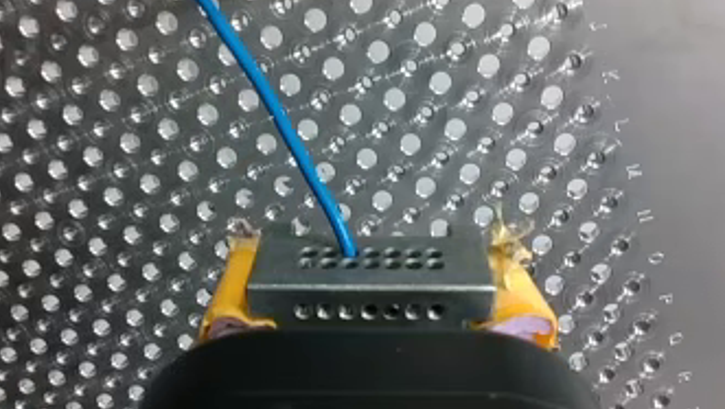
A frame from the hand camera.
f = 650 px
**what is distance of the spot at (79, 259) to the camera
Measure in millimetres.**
I'd estimate 323 millimetres.

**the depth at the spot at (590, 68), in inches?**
It's 10.2 inches away.

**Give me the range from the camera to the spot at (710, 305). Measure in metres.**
0.282 metres.

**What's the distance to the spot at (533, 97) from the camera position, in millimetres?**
266 millimetres, roughly.

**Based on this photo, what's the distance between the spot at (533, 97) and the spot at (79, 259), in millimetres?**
Just about 226 millimetres.

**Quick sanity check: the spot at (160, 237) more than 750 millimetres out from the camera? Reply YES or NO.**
NO.

